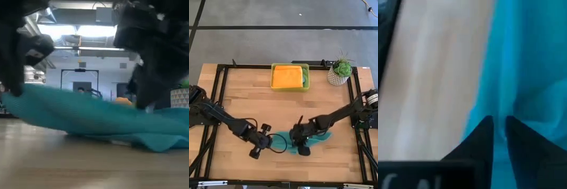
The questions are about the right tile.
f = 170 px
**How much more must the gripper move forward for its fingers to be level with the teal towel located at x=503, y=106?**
~3.2 centimetres

